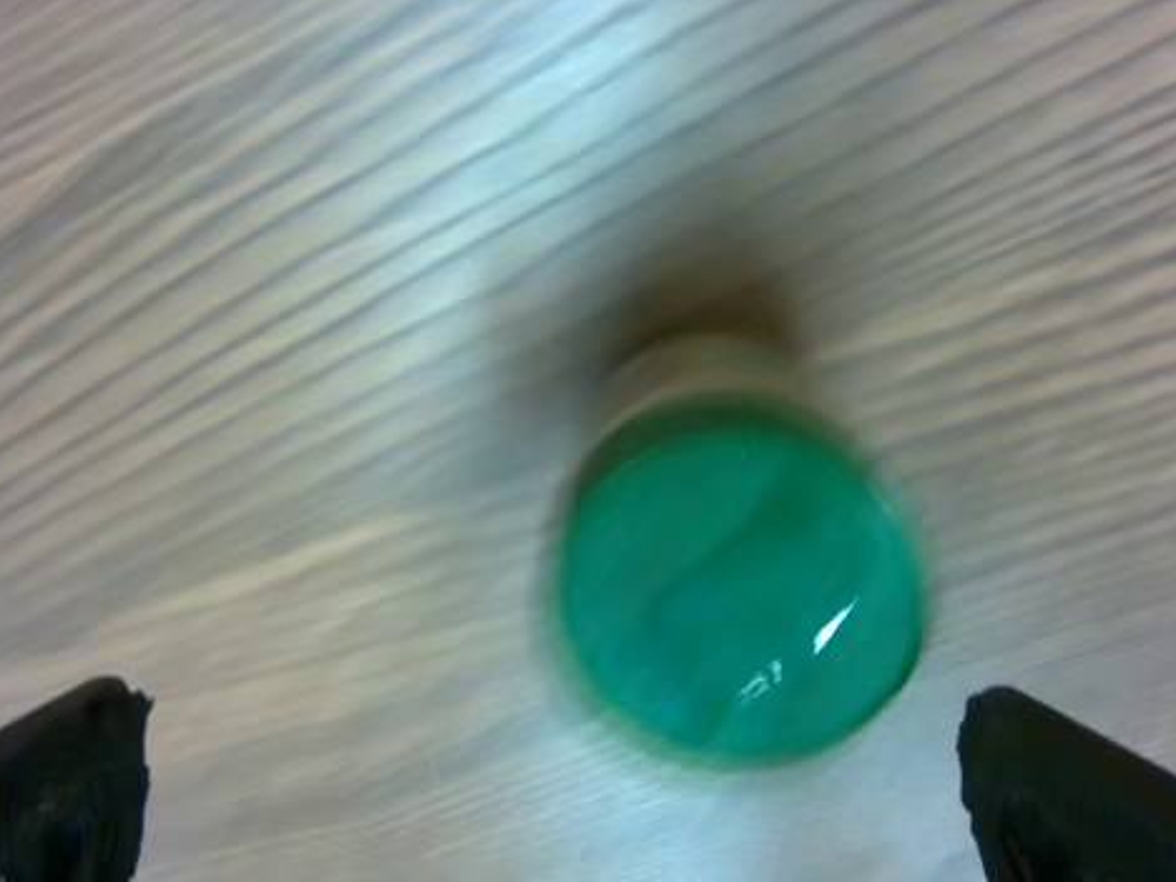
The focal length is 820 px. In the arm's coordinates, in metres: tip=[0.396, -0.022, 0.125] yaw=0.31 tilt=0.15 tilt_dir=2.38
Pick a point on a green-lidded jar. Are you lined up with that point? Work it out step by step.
Green-lidded jar: at (740, 566)
Where the gripper would land: (594, 538)
Offset right in the image ≈ 0.025 m
Offset up in the image ≈ -0.005 m
Image right, in the arm's axes = (cos(yaw), sin(yaw)) = (cos(0.31), sin(0.31)) = (0.952, 0.305)
Image up, in the arm's axes = (-sin(yaw), cos(yaw)) = (-0.305, 0.952)
Move = offset right × image right + offset up × image up = 0.025 × (0.952, 0.305) + (-0.005) × (-0.305, 0.952) = (0.025, 0.003) m
New position = tip + move = (0.396, -0.022) + (0.025, 0.003) = (0.421, -0.019) m
Length of the move = √(0.025² + 0.003²) = 0.025 m
Lined up (within 0.02 m)? 0.025 ≥ 0.02, so no
